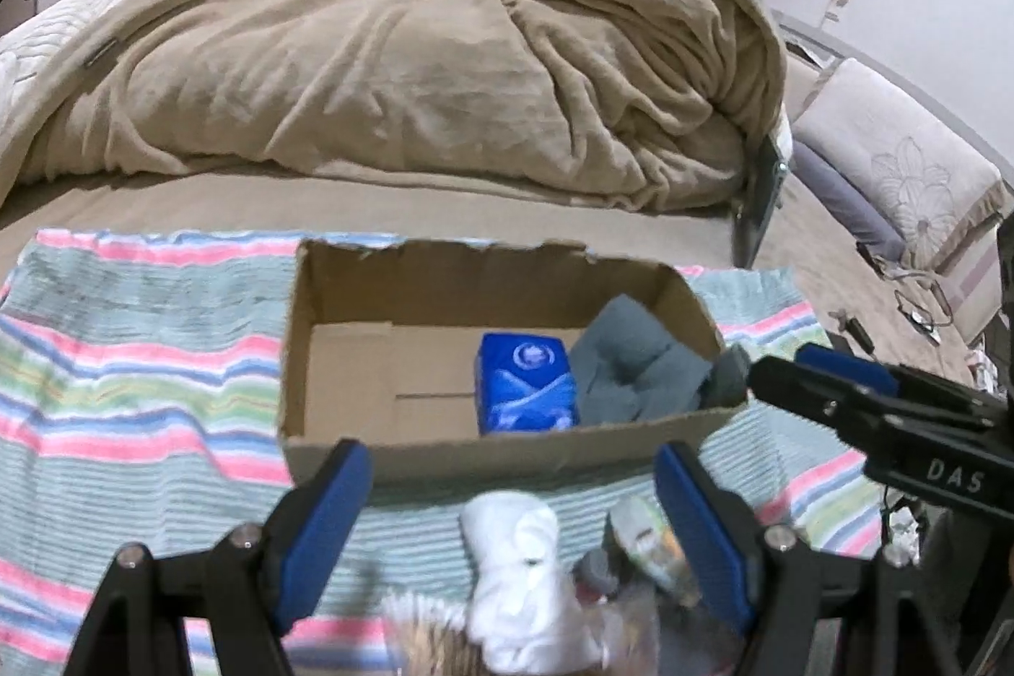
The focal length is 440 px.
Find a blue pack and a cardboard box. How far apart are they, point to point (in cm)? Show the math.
Blue pack: pixel (525, 386), depth ≈ 25.6 cm
Cardboard box: pixel (385, 327), depth ≈ 28.0 cm
Gap in the image plane ≈ 9.6 cm
Depth gap = 28.0 − 25.6 = 2.4 cm
Total distance = √(gap in the image plane² + depth gap²) = √(9.6² + 2.4²) = 9.9 cm
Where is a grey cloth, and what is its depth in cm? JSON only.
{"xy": [634, 373], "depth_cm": 27.6}
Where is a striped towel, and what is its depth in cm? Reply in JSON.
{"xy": [149, 458], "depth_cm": 18.4}
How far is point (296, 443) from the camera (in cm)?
15.8
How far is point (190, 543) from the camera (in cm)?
15.5
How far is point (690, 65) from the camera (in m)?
0.452
